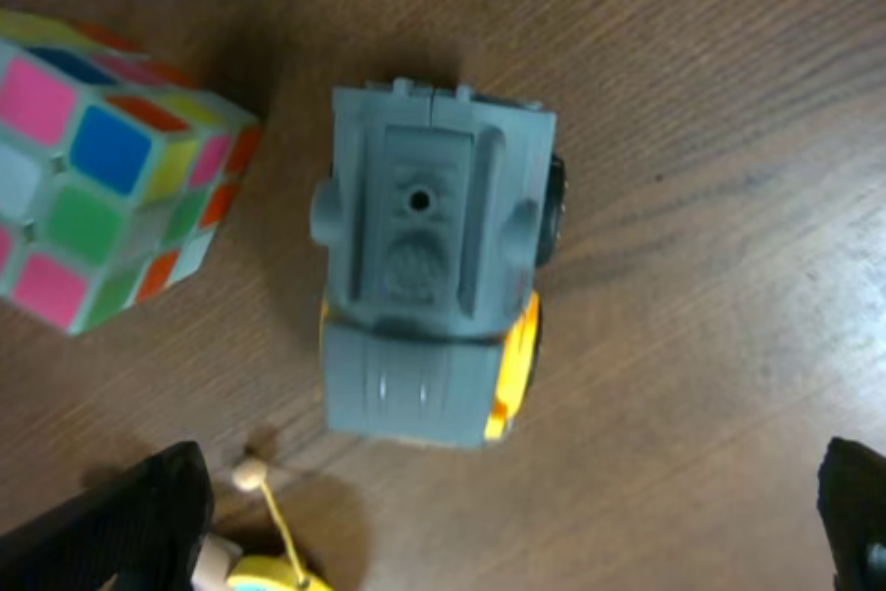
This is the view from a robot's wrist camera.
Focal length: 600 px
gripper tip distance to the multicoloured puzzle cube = 0.11 m.
